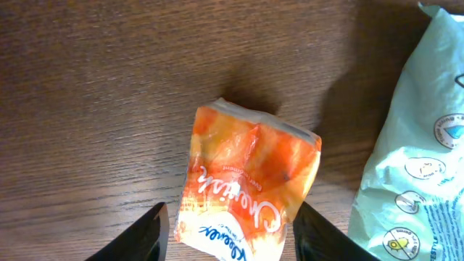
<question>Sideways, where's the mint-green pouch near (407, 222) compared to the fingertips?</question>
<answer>Something like 7 cm right.</answer>
